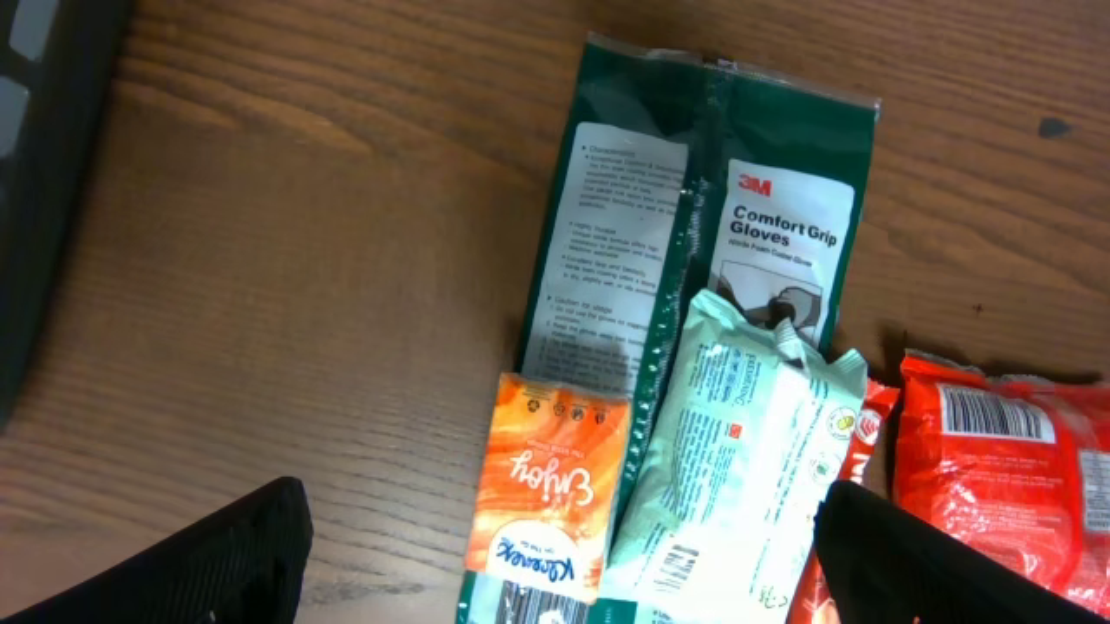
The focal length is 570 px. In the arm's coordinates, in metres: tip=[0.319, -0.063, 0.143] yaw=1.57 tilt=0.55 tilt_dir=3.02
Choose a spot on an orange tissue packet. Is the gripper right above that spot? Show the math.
Orange tissue packet: pixel (545, 505)
Going straight down, the gripper lands at: (534, 433)
Gap right in the picture ≈ 0.004 m
Gap up in the picture ≈ -0.026 m
Picture right, in the arm's axes = (cos(yaw), sin(yaw)) = (cos(1.57), sin(1.57)) = (0.001, 1.000)
Picture up, in the arm's axes = (-sin(yaw), cos(yaw)) = (-1.000, 0.001)
Move = gap right × picture right + gap up × picture up = 0.004 × (0.001, 1.000) + (-0.026) × (-1.000, 0.001) = (0.026, 0.004) m
Goal = tip + move = (0.319, -0.063) + (0.026, 0.004) = (0.345, -0.059) m
Distance to move = √(0.026² + 0.004²) = 0.026 m
Lined up (within 0.02 m)? 0.026 ≥ 0.02, so no
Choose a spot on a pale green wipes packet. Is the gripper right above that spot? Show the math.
Pale green wipes packet: pixel (760, 406)
Going straight down, the gripper lands at: (534, 433)
Gap right in the picture ≈ 0.087 m
Gap up in the picture ≈ 0.009 m
Picture right, in the arm's axes = (cos(yaw), sin(yaw)) = (cos(1.57), sin(1.57)) = (0.001, 1.000)
Picture up, in the arm's axes = (-sin(yaw), cos(yaw)) = (-1.000, 0.001)
Move = gap right × picture right + gap up × picture up = 0.087 × (0.001, 1.000) + 0.009 × (-1.000, 0.001) = (-0.009, 0.087) m
Goal = tip + move = (0.319, -0.063) + (-0.009, 0.087) = (0.310, 0.024) m
Distance to move = √((-0.009)² + 0.087²) = 0.087 m
Lined up (within 0.02 m)? 0.087 ≥ 0.02, so no
